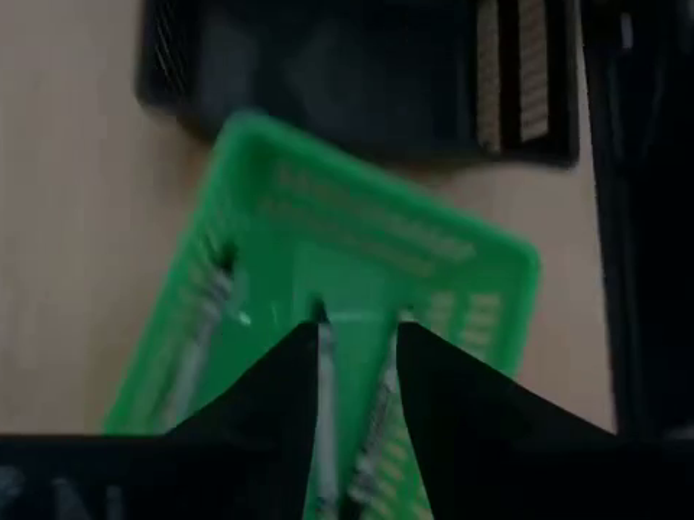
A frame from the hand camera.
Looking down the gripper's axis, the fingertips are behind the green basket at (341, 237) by 0.09 meters.
